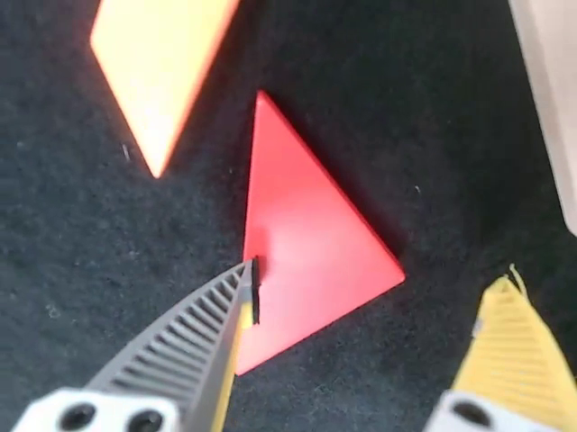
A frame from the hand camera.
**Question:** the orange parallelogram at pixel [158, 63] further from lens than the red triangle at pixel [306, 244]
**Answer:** no

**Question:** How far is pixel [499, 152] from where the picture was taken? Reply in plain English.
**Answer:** 0.116 metres from the camera.

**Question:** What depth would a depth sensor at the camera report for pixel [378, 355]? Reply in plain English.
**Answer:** Looks like 0.151 metres.

